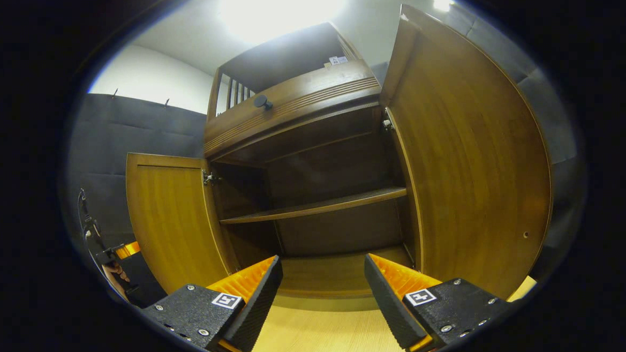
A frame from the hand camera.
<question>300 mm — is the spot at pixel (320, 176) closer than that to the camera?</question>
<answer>Nope.</answer>
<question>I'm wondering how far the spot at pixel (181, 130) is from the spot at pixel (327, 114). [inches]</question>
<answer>They're about 50.7 in apart.</answer>
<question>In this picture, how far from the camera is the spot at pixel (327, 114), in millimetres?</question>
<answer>Somewhere near 363 mm.</answer>
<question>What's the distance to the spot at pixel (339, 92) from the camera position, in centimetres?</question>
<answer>I'd estimate 34.7 cm.</answer>
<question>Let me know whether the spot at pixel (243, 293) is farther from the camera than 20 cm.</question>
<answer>Nope.</answer>
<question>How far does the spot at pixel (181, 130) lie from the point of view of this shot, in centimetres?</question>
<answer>101.5 cm or so.</answer>
